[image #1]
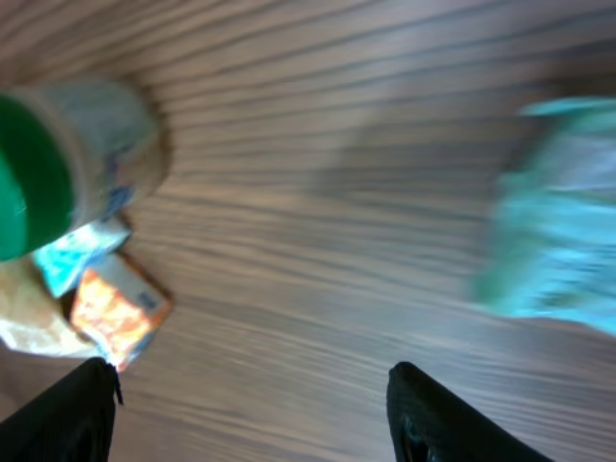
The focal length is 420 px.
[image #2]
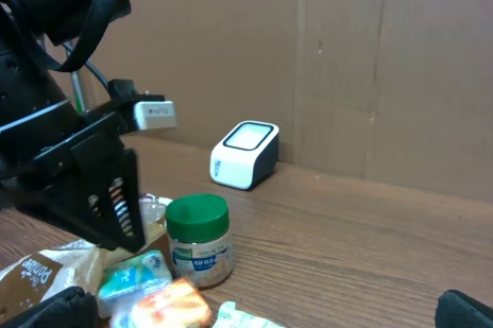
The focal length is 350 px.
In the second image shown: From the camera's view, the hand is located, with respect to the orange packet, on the right.
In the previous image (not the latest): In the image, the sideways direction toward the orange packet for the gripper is left.
